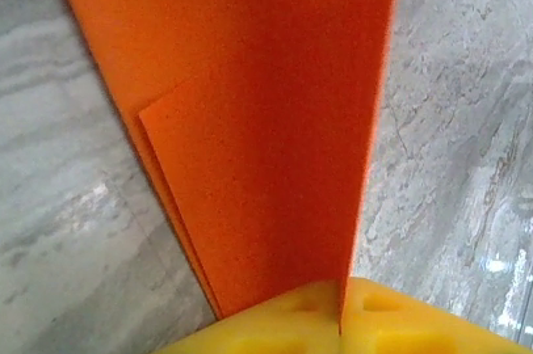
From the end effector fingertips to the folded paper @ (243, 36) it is 52 mm.
